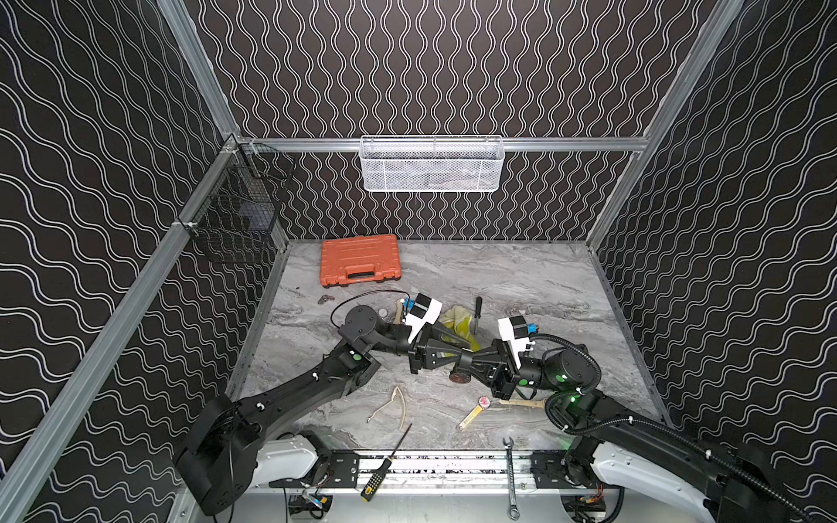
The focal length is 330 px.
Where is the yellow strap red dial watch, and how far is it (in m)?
(484, 402), 0.857 m
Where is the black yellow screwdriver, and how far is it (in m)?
(373, 484), 0.722 m
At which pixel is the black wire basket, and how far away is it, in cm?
(233, 216), 96.0 cm
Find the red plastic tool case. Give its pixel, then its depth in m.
(375, 259), 1.127 m
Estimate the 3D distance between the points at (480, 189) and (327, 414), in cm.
74.1
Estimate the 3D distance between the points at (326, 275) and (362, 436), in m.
0.505
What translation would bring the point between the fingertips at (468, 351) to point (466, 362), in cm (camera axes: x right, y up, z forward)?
-0.7, -1.5, -2.0
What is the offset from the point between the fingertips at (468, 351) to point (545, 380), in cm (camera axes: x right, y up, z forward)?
14.2, -5.4, 0.3
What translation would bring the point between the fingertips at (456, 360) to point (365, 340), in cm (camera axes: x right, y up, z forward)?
-16.2, 4.4, -3.8
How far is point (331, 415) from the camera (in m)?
0.846
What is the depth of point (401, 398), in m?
0.858
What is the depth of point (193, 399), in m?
0.790
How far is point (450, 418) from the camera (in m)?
0.842
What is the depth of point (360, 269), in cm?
110.1
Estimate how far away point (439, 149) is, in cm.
94.3
